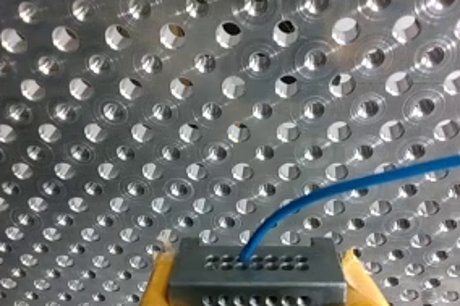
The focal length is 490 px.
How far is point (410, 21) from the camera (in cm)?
16.1
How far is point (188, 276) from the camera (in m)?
0.113
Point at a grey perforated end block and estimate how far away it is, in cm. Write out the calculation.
Pixel: (281, 287)
Endpoints: (170, 279), (344, 279)
Size in the image = 344 − 170 = 174 px
Real size ≈ 4.0 cm
Distance = focal length × real size ÷ size in the image = 490 × 4.0 ÷ 174 = 11.3 cm
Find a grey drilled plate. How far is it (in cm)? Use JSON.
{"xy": [123, 119], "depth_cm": 19.7}
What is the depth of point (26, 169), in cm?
22.3
